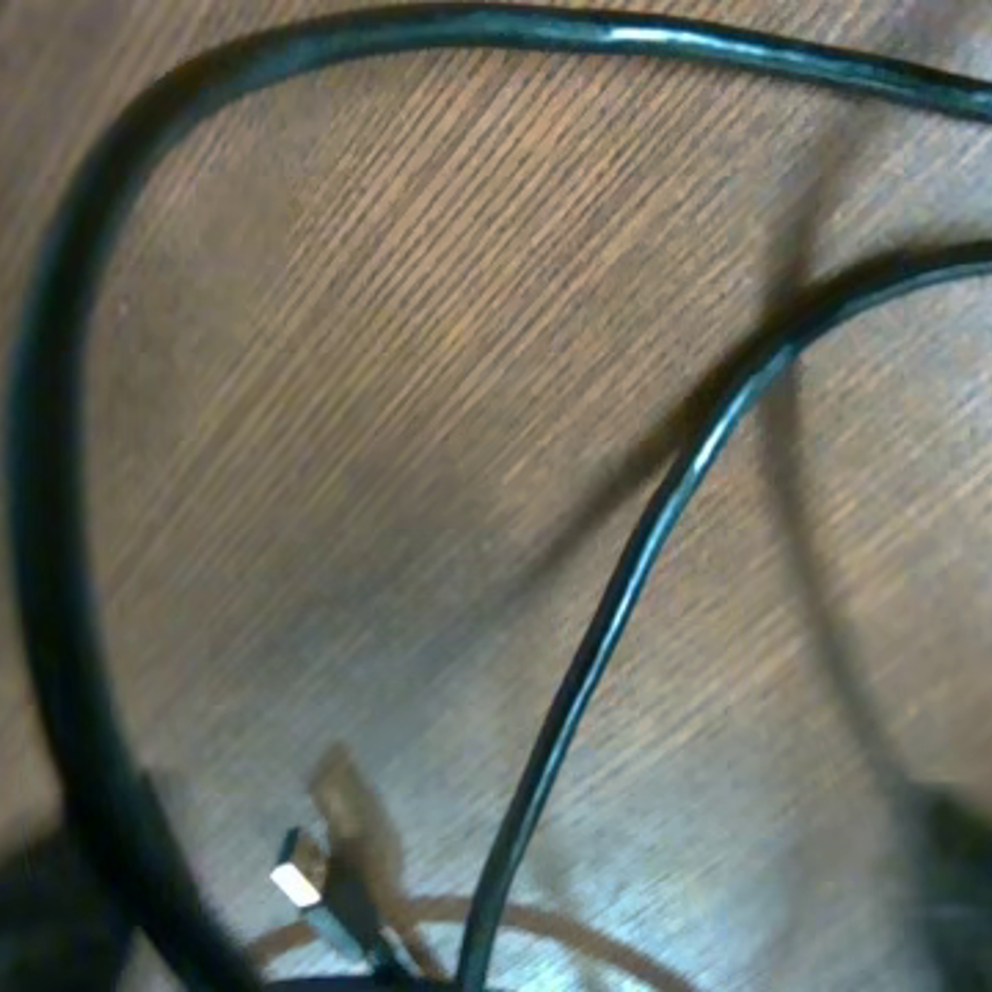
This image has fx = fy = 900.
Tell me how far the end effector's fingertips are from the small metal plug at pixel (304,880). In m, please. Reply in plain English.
About 0.131 m from the small metal plug at pixel (304,880).
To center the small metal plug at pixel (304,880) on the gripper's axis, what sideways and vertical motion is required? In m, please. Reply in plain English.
Aligning the claw with the small metal plug at pixel (304,880) in the gripper's own frame takes 0.055 m left and 0.093 m down.
